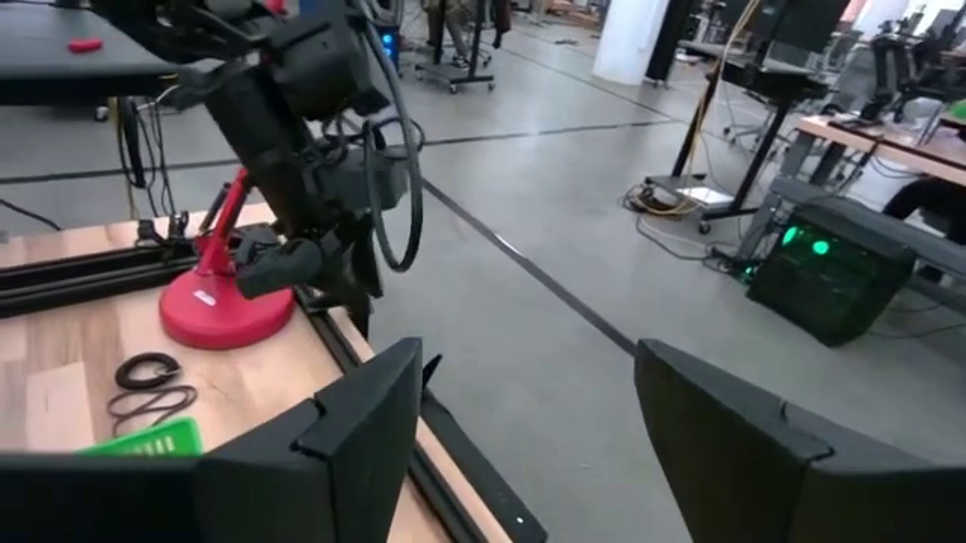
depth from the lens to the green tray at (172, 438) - 408 millimeters
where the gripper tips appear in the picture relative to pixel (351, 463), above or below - above
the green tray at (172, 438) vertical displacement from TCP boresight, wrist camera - down: 216 millimeters
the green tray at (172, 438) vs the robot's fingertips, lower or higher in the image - lower
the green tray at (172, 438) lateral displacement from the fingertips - left: 271 millimeters
